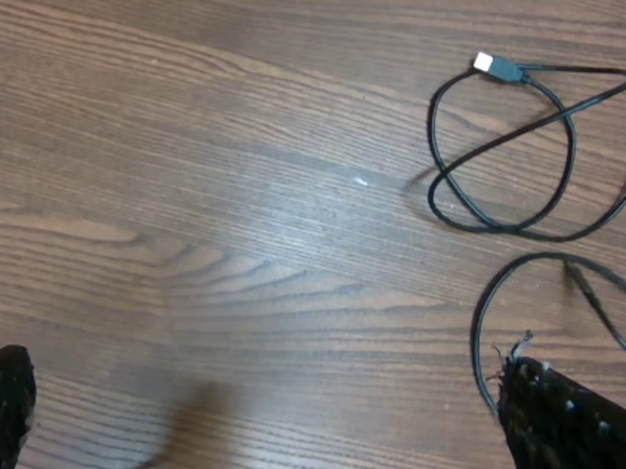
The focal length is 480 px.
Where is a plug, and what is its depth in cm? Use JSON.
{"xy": [495, 65], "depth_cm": 40.3}
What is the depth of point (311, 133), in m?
0.397
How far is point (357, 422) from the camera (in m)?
0.377
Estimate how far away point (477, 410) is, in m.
0.386
